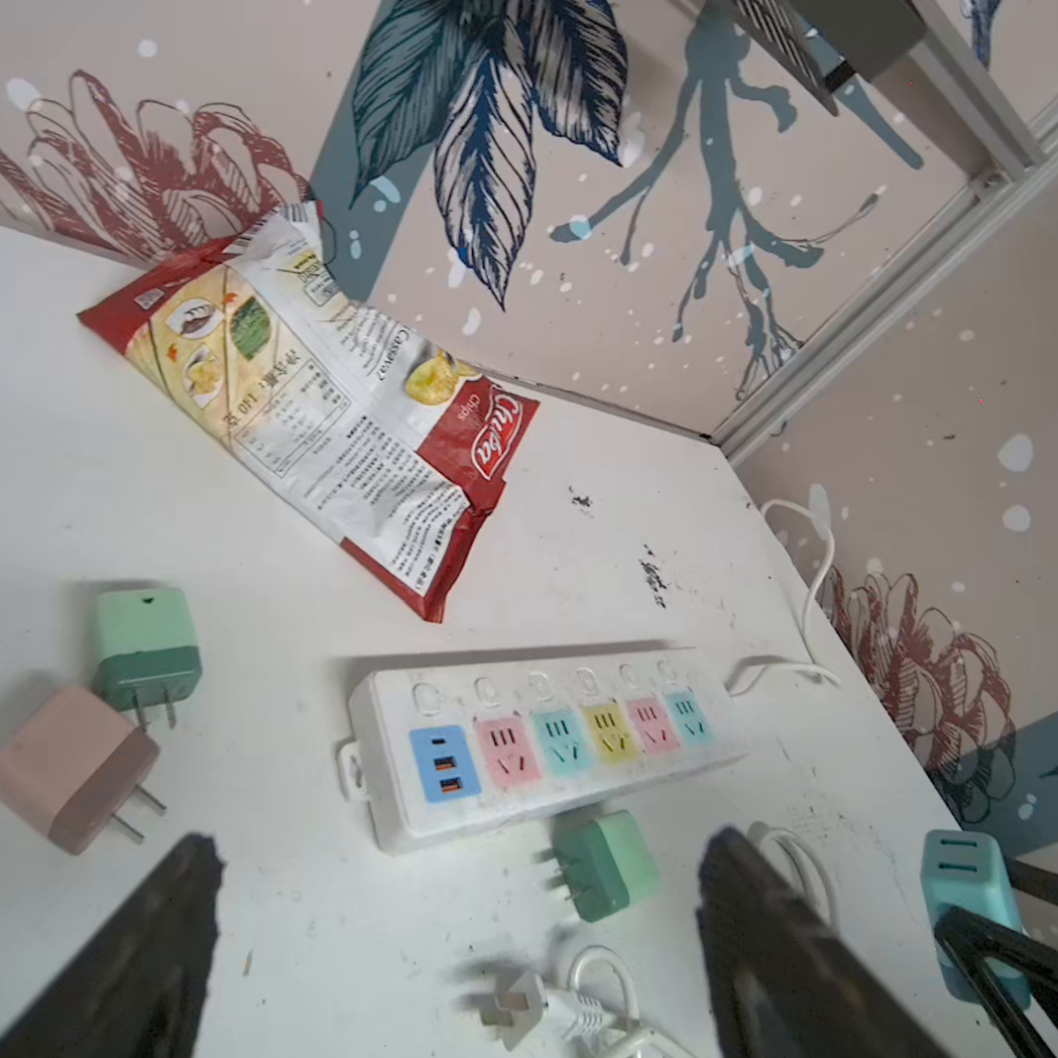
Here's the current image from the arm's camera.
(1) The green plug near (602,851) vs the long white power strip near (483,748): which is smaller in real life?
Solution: The green plug.
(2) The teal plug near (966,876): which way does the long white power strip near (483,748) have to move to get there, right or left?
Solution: Right.
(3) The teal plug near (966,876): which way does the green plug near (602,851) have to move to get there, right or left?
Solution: Right.
